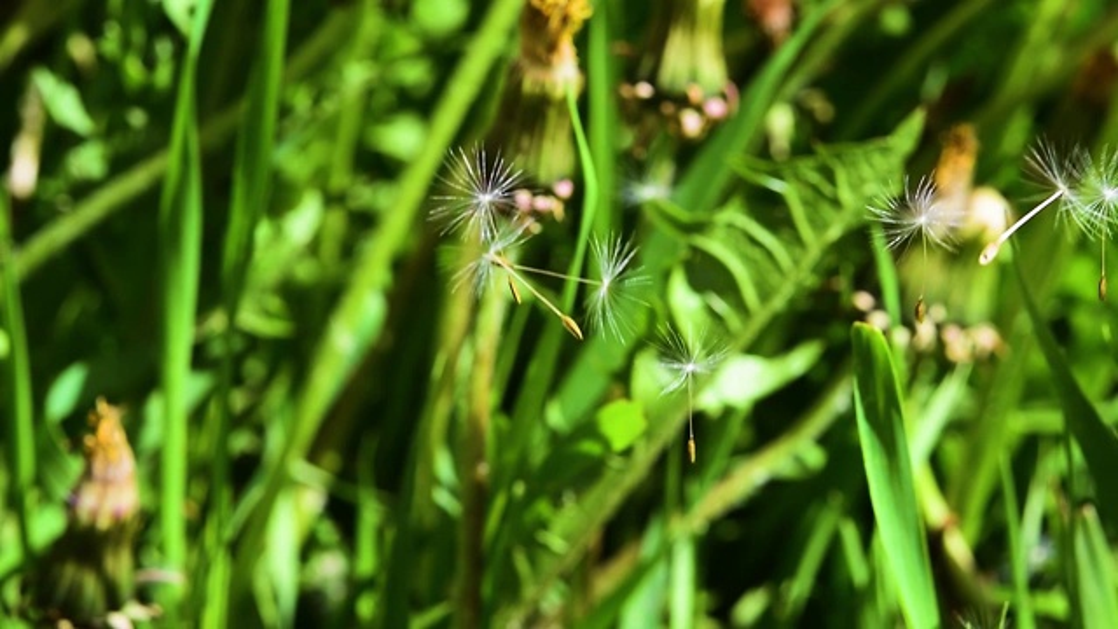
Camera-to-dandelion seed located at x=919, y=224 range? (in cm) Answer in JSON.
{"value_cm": 25.9}
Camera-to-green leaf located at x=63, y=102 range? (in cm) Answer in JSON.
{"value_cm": 33.3}
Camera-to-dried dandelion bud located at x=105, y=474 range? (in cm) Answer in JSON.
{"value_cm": 28.0}
